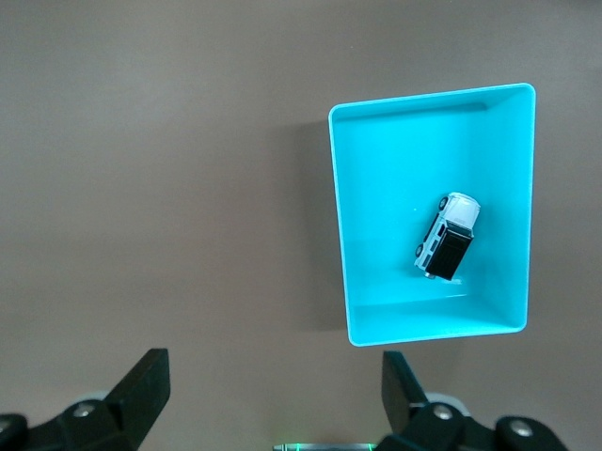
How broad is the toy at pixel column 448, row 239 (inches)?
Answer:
2.3 in
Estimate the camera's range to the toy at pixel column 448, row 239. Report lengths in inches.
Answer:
20.3 in
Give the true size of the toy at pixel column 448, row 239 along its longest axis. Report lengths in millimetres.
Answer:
130 mm
